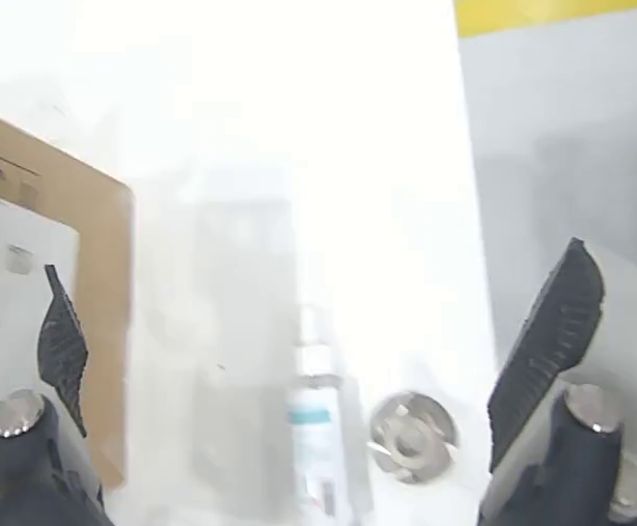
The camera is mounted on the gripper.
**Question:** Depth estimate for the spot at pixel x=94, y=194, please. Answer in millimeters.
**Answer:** Roughly 359 millimeters.

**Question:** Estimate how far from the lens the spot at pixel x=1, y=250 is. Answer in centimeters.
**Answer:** Roughly 26.8 centimeters.

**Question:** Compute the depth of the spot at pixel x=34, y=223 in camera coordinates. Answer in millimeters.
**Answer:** Roughly 296 millimeters.

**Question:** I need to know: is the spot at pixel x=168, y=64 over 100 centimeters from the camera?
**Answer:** No.

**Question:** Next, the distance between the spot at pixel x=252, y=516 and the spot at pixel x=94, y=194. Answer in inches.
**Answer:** Roughly 10.0 inches.

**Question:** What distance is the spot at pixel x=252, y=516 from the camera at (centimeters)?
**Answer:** Roughly 34.5 centimeters.

